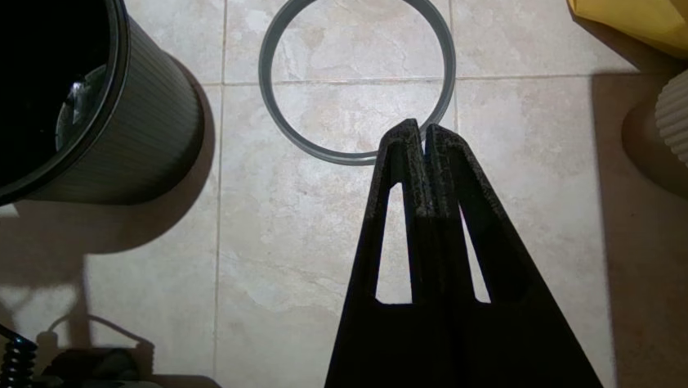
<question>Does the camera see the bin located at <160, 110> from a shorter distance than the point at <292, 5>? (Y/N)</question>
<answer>Y</answer>
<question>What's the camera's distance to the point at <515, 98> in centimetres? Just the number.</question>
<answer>66.1</answer>
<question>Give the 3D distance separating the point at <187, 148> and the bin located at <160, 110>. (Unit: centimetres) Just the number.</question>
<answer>10.1</answer>
